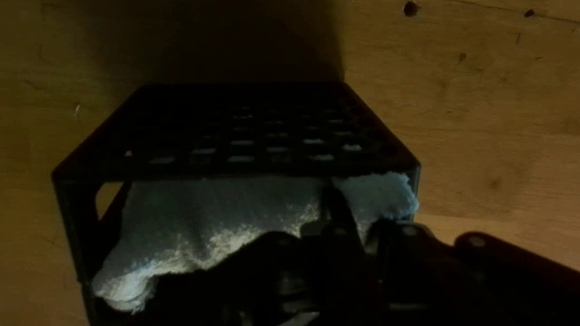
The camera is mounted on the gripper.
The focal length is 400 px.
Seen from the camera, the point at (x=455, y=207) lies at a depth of 323 millimeters.
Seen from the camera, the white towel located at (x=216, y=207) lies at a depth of 160 millimeters.
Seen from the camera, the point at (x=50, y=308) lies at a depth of 330 millimeters.
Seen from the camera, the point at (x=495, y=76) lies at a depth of 279 millimeters.
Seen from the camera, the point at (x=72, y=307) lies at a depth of 332 millimeters.
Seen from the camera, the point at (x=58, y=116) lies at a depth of 263 millimeters.
